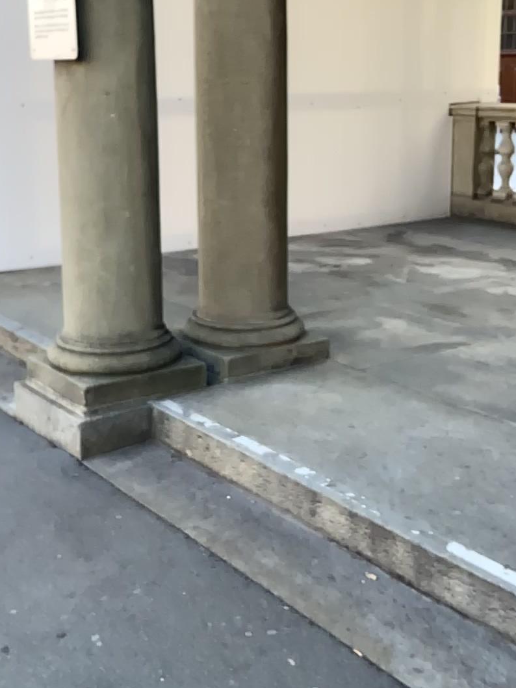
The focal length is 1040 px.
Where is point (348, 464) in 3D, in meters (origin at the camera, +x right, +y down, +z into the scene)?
(0.31, 0.41, 3.65)

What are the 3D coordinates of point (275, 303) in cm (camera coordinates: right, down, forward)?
(8, -19, 474)

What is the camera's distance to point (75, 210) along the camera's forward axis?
4259mm

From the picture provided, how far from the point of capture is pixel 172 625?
2.93 m

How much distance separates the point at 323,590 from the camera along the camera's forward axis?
3089 millimetres

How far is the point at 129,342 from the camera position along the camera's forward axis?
14.3 ft

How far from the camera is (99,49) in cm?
405

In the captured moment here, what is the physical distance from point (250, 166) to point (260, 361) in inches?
34.3

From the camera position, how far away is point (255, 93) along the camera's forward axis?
14.6 ft

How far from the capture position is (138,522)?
11.7 ft

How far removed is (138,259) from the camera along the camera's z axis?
14.1 feet

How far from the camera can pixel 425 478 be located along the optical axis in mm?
3496

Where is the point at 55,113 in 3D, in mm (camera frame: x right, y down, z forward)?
(-829, -944, 4197)
